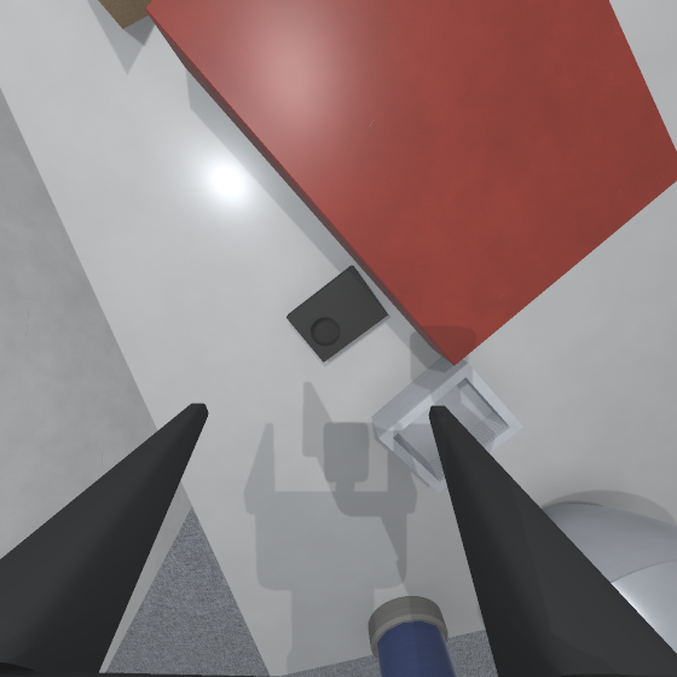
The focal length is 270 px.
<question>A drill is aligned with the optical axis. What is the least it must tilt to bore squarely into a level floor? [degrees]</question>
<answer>16 deg</answer>
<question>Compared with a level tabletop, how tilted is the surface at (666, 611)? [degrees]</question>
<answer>62 deg</answer>
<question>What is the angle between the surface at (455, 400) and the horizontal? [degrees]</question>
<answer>0 deg</answer>
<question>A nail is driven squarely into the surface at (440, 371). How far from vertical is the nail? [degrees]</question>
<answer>90 deg</answer>
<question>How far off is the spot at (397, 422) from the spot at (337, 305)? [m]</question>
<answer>0.103 m</answer>
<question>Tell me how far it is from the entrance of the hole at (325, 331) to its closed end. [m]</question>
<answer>0.009 m</answer>
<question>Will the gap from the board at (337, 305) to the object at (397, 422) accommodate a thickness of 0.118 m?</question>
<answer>no</answer>
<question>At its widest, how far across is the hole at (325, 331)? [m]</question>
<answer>0.023 m</answer>
